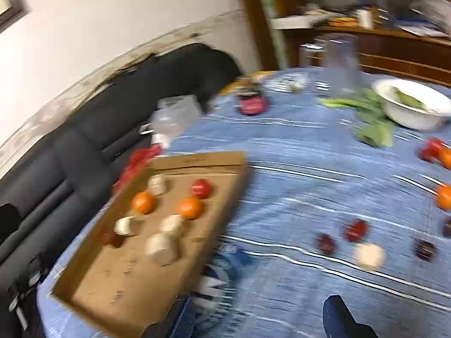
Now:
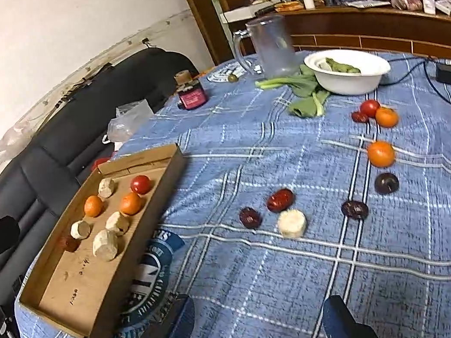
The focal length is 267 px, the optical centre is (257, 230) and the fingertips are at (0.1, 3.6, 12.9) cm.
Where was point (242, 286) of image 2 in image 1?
[317, 313]
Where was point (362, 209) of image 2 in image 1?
[432, 251]
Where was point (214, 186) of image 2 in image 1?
[285, 204]
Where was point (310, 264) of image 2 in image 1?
[383, 298]
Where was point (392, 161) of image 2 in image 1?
out of view
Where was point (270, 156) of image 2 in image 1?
[342, 182]
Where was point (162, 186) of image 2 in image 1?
[229, 196]
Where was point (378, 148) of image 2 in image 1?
[445, 192]
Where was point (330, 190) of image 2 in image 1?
[402, 227]
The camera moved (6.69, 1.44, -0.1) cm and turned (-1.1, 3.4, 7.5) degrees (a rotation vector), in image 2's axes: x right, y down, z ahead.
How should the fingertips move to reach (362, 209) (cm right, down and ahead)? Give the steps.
Match in image 1: (432, 251)
Lens distortion: too large to triangulate
Estimated depth: about 24.2 cm
Right of the camera: about 10.2 cm
Down from the camera: about -2.0 cm
From the fingertips = (right, down, depth) - fingertips = (10.2, -2.0, 24.2) - (0.1, 3.6, 12.9) = (10.1, -5.6, 11.3) cm
Between the fingers? no
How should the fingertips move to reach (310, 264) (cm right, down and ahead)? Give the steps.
Match in image 1: (383, 298)
Lens distortion: too large to triangulate
Estimated depth: about 24.1 cm
Right of the camera: about 5.0 cm
Down from the camera: about 3.1 cm
From the fingertips = (right, down, depth) - fingertips = (5.0, 3.1, 24.1) - (0.1, 3.6, 12.9) = (4.9, -0.5, 11.2) cm
Between the fingers? no
